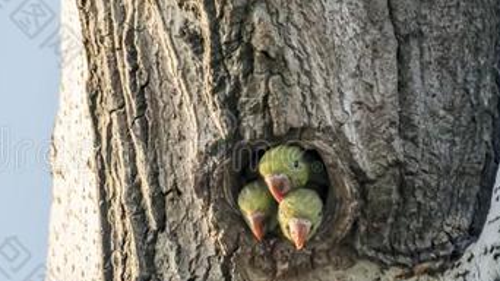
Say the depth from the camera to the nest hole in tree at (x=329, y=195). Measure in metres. Approx. 1.933 metres.
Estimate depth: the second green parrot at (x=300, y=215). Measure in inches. Approx. 75.0 inches.
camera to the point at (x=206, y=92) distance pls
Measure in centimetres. Approx. 194.1 centimetres.
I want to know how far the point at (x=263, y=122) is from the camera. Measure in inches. Approx. 75.3 inches.
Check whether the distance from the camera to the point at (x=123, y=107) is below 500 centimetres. Yes.
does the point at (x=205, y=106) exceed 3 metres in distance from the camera No.
